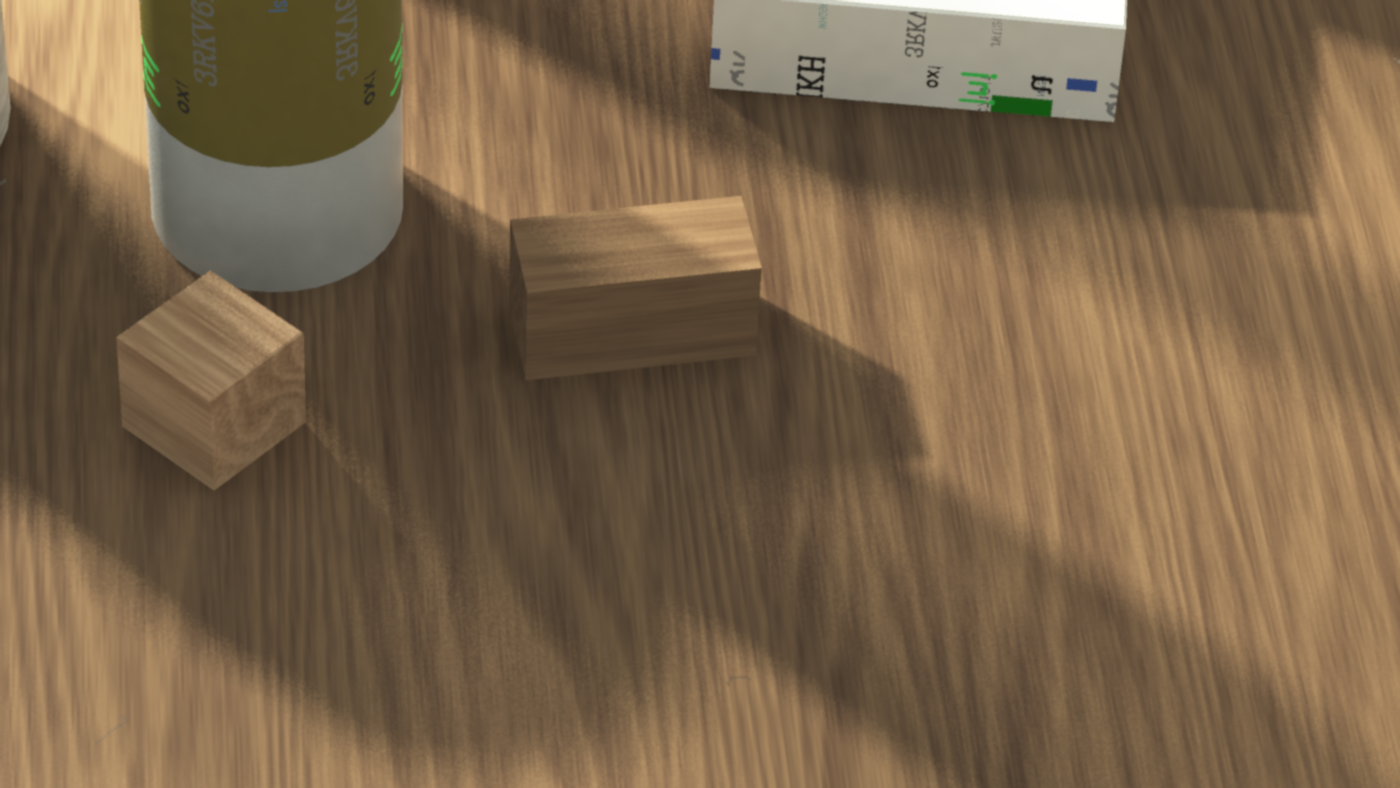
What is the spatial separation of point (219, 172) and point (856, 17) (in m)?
0.16

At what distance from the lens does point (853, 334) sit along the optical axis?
119.3 cm

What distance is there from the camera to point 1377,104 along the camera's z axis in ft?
4.12

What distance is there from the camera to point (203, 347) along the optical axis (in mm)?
1141

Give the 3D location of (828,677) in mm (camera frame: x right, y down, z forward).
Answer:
(28, 62, 1118)

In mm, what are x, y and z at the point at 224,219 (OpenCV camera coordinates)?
(-110, -40, 1182)

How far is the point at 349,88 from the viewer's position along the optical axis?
1.16 metres

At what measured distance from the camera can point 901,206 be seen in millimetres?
1225

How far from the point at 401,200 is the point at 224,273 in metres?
0.05

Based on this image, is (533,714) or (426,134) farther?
(426,134)

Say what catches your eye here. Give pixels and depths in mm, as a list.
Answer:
- block [634, 287]: 1164 mm

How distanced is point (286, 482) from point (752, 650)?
4.54 inches

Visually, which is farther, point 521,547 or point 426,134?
point 426,134

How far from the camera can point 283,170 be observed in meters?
1.17

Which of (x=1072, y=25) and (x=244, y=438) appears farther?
(x=1072, y=25)

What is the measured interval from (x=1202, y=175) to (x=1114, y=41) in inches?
1.55

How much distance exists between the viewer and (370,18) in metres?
1.15

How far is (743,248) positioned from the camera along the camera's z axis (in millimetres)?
1172
